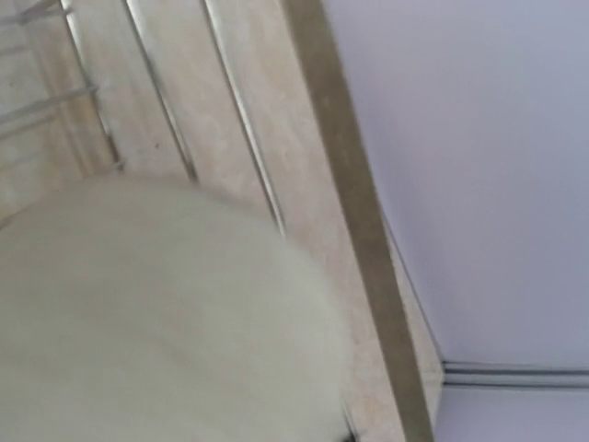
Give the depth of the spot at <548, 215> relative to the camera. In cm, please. 45.1 cm
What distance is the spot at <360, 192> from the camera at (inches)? 6.1 in
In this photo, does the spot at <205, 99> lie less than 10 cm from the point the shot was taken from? no
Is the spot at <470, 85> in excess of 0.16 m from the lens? yes
